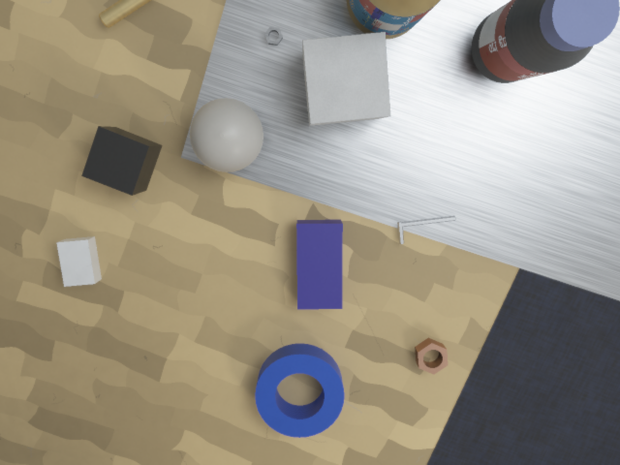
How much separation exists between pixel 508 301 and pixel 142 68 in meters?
1.08

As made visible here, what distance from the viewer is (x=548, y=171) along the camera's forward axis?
1.152 ft

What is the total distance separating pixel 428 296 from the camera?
36.6cm

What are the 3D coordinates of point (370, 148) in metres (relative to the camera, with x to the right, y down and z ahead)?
(0.038, -0.053, 0.347)

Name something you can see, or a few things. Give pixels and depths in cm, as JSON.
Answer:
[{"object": "nut", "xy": [437, 362], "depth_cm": 36.8}, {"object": "ball", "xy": [226, 135], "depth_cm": 30.2}, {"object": "hex key", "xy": [420, 222], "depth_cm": 35.2}, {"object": "bottle", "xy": [540, 37], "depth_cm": 26.1}, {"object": "block", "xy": [320, 263], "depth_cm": 34.3}, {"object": "cube", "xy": [346, 78], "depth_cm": 29.6}]

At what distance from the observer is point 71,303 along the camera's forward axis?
363mm

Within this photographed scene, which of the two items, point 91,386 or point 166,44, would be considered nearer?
point 166,44

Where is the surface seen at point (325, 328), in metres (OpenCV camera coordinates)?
(0.011, 0.065, 0.368)

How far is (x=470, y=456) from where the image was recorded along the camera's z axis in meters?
1.30

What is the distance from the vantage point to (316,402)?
372 mm

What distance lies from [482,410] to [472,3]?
3.731 feet

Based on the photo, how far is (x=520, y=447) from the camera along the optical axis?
4.257 feet

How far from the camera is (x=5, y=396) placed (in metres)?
0.37

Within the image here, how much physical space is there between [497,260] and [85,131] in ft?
0.90

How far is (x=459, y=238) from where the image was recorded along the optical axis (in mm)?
358

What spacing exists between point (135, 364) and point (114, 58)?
199mm

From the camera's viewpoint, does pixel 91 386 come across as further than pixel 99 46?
Yes
